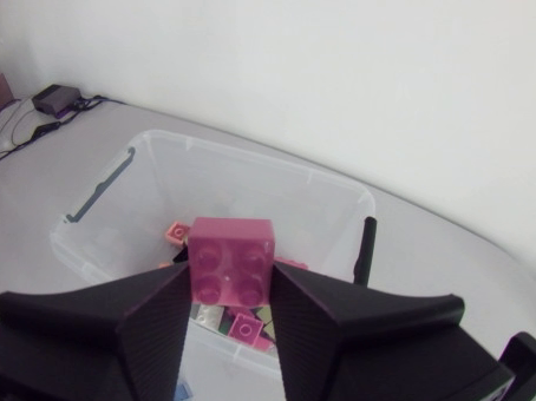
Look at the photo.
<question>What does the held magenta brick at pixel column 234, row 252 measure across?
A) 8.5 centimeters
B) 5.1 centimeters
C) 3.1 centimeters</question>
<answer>C</answer>
